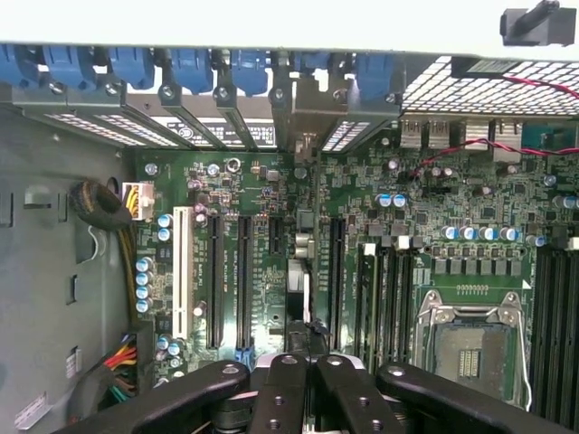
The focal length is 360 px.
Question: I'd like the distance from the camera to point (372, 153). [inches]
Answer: Approximately 9.4 in

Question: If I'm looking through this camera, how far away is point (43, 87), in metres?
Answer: Approximately 0.127 m

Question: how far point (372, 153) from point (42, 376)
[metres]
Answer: Approximately 0.220 m

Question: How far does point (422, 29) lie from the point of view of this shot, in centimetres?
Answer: Approximately 8.9 cm

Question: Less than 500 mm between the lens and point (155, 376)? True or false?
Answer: True

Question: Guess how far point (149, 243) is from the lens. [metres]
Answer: Approximately 0.240 m

